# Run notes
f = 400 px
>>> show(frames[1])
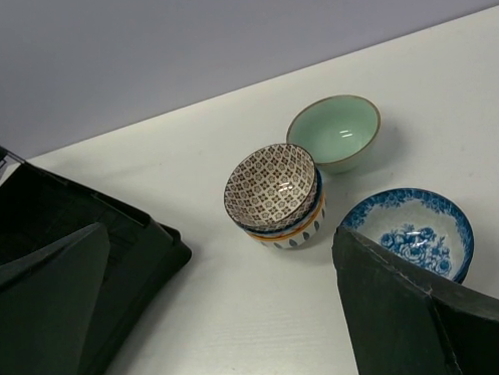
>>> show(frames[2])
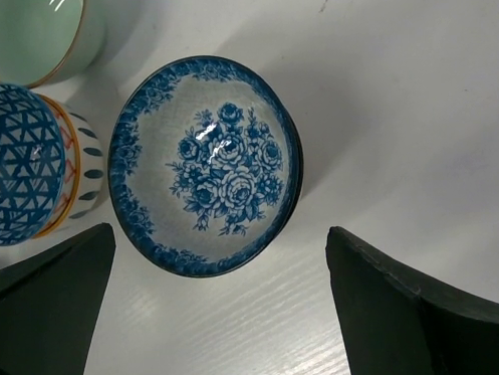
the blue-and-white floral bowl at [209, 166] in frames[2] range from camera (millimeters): 260
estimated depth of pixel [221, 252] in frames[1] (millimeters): 541
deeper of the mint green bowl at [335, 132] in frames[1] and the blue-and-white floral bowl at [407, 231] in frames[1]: mint green bowl
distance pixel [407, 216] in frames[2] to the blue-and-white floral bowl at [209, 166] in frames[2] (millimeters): 130
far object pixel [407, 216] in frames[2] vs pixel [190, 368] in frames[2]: pixel [190, 368] in frames[2]
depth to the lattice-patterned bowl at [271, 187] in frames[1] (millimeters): 474
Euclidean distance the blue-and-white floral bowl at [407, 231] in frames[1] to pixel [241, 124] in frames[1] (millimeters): 359
